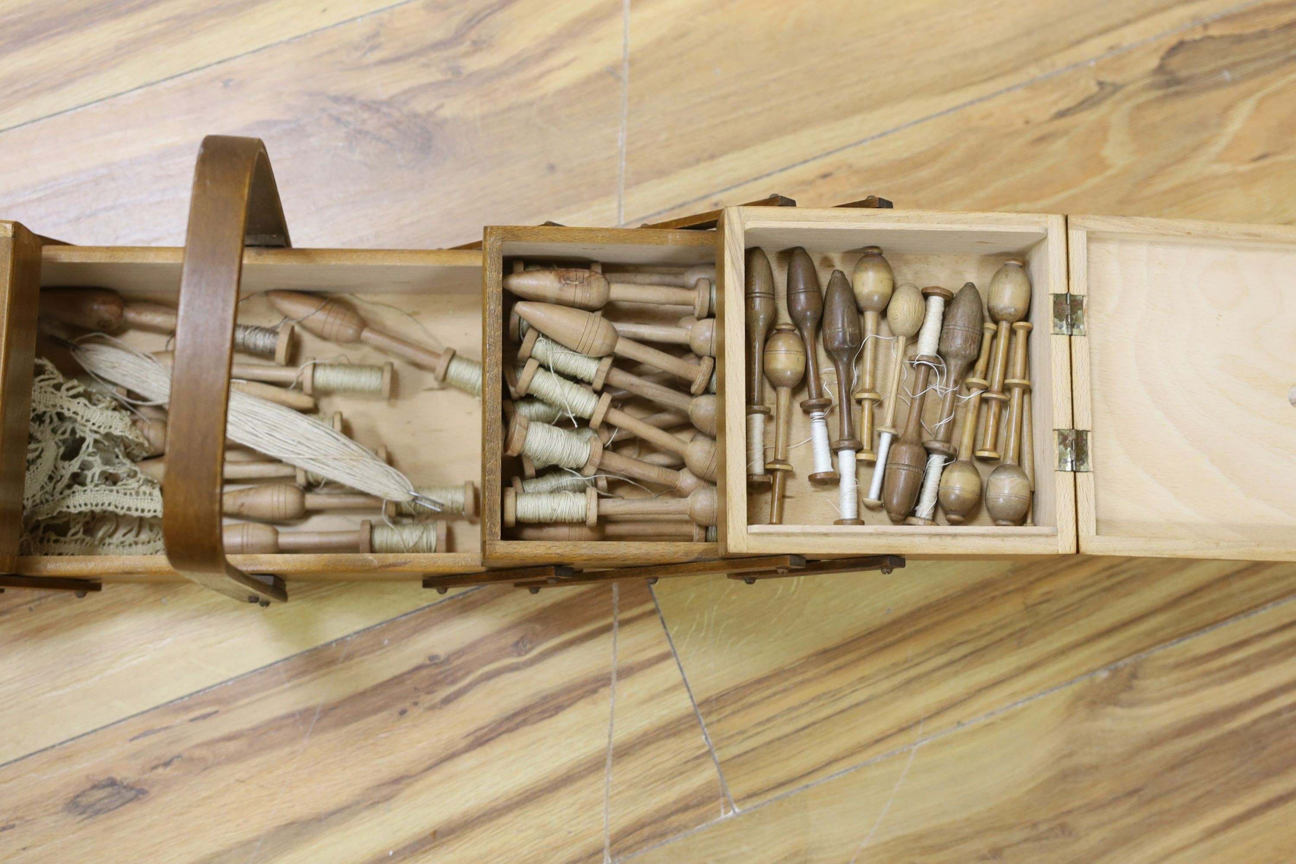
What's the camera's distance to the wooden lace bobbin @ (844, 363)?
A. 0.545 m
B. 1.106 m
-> A. 0.545 m
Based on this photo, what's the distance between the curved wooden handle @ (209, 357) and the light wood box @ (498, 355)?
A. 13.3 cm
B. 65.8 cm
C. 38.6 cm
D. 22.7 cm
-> A. 13.3 cm
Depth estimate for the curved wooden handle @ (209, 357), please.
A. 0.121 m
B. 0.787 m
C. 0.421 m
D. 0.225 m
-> C. 0.421 m
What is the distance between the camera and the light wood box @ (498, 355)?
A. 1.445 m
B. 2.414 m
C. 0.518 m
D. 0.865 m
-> C. 0.518 m
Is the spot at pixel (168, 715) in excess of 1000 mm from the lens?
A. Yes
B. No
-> B. No
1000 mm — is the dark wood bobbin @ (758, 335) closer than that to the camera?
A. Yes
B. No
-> A. Yes
